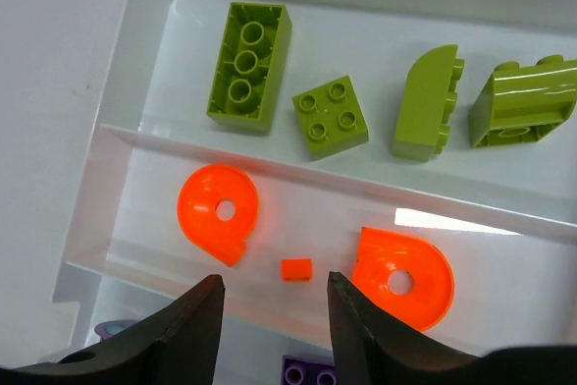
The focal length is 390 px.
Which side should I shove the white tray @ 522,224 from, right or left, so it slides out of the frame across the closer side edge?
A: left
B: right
A
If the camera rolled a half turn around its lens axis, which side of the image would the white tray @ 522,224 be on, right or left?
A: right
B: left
B
